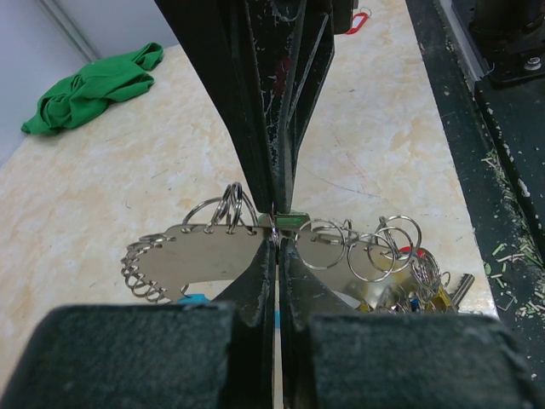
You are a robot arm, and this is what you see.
Q1. Which is closest to the camera between point (110, 235) and point (217, 259)?
A1. point (217, 259)

Q2. Which is closest to the camera between point (448, 267) and point (122, 205)?
A2. point (448, 267)

Q3. Which is closest to the camera between point (100, 173) and point (336, 300)?
A3. point (336, 300)

Q4. At what distance from the camera does point (479, 312) appear (cm)?
A4. 21.5

Q5. I want to know how far point (122, 205) is from point (217, 259). Report lengths in cm.
A5. 29.8

Q6. Can you measure point (100, 173) to point (479, 312) (cm)?
A6. 47.7

